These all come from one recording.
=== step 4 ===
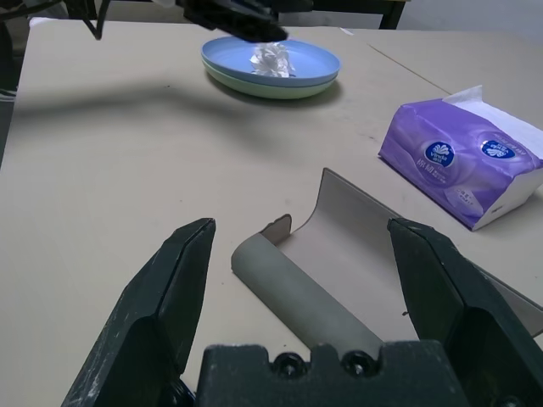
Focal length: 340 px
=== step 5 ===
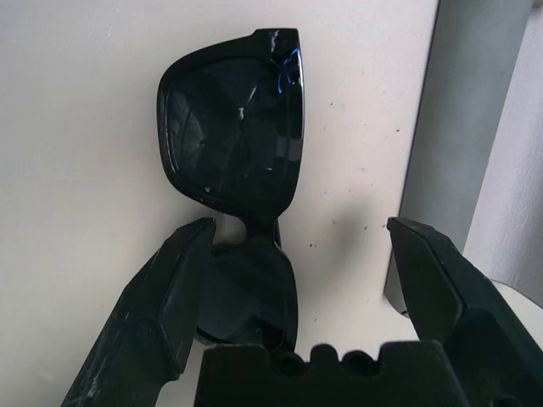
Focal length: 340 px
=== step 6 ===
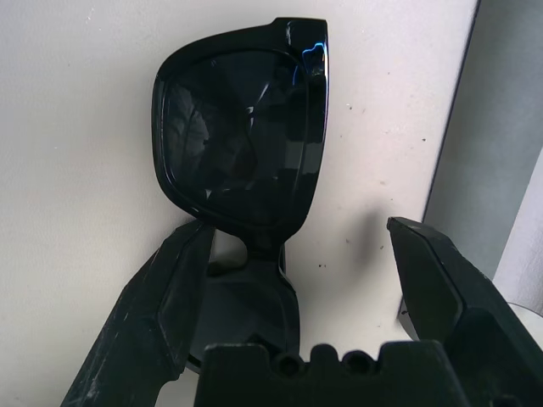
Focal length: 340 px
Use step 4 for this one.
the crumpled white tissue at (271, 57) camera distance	40.1 centimetres
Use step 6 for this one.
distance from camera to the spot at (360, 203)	12.8 centimetres
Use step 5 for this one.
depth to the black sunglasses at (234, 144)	11.8 centimetres
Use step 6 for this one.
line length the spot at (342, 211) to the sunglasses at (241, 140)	5.1 centimetres
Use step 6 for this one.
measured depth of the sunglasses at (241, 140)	10.0 centimetres
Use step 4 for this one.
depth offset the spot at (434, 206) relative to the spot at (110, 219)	6.5 centimetres
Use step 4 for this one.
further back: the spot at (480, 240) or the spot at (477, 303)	the spot at (480, 240)
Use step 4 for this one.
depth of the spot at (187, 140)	32.3 centimetres
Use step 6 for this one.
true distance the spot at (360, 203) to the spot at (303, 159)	3.9 centimetres
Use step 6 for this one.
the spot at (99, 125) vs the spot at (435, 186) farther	the spot at (435, 186)
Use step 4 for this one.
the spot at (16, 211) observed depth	22.8 centimetres
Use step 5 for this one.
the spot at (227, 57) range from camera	11.0 centimetres
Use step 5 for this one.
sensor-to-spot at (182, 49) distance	11.2 centimetres
